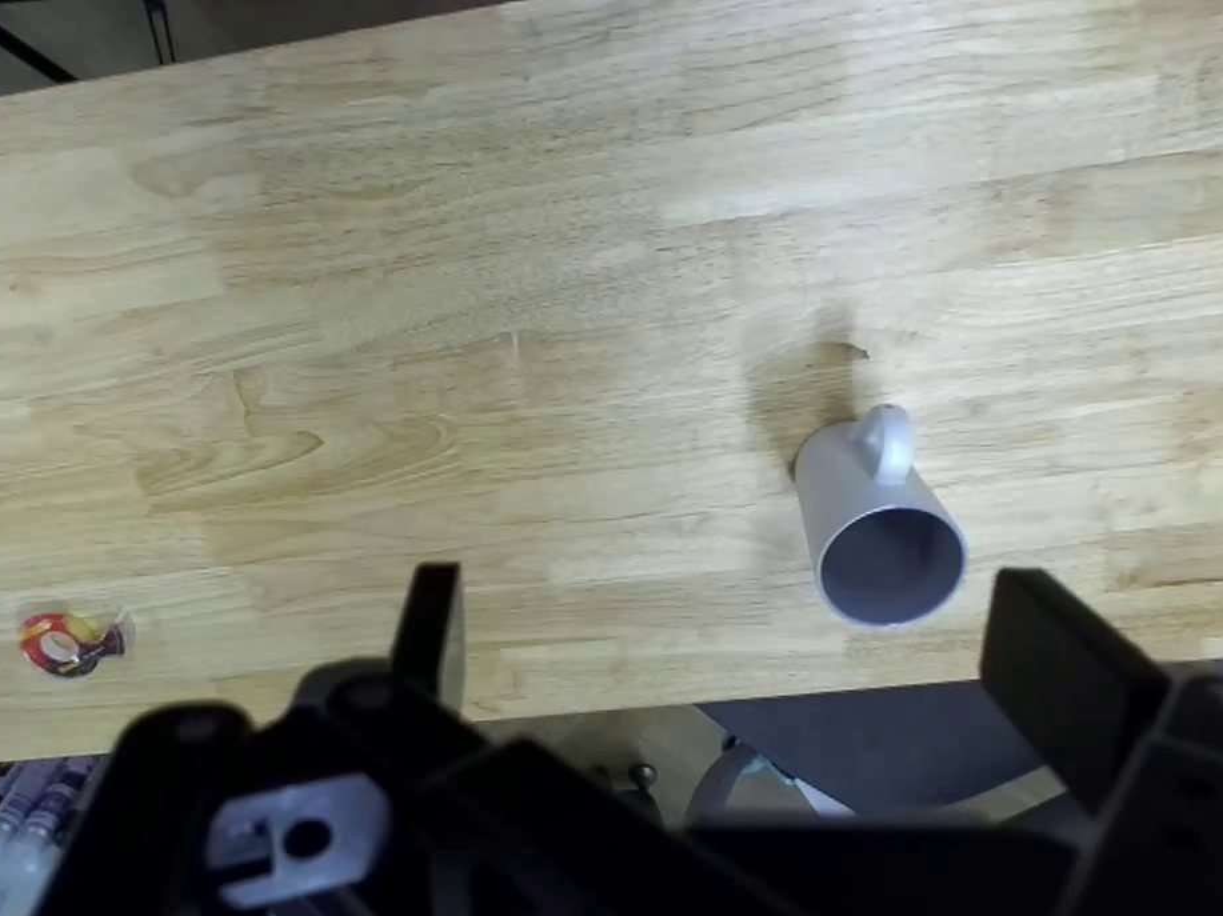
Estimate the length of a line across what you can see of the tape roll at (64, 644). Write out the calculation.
Physical size ≈ 8.1 cm
Opposite edges: (19, 645), (126, 645)
Size in pixels = 126 - 19 = 107 px
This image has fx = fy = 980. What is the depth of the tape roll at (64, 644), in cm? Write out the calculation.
Depth = focal length · physical size / size in pixels = 980 · 8.1 / 107 = 74.2 cm
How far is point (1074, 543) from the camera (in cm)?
68.9
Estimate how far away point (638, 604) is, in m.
0.737
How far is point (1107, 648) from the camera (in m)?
0.129
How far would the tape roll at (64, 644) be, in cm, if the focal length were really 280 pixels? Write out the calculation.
Depth = focal length · physical size / size in pixels = 280 · 8.1 / 107 = 21.2 cm
